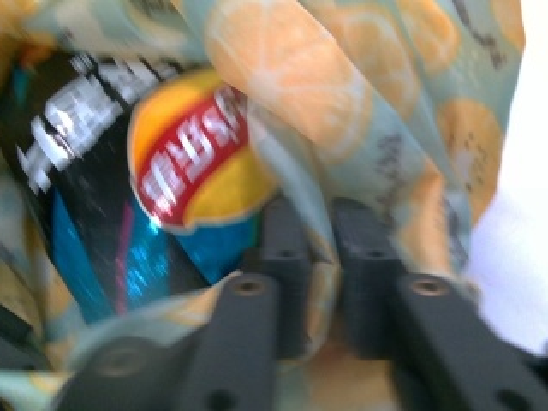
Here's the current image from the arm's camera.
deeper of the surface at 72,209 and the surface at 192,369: The surface at 72,209
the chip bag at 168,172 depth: 10.8 centimetres
